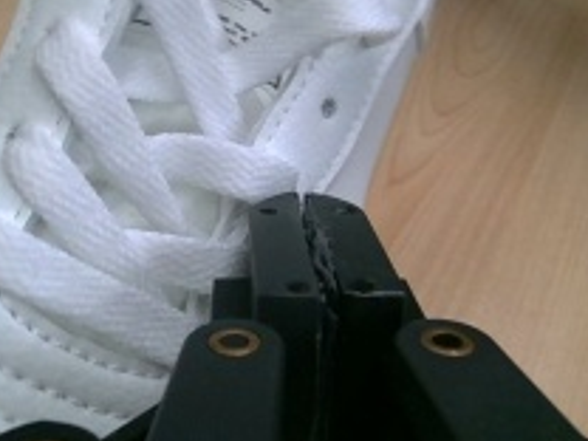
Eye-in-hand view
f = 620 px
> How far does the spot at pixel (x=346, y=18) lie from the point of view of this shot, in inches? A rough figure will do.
5 in
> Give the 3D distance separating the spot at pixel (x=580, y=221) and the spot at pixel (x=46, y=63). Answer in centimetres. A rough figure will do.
23 cm
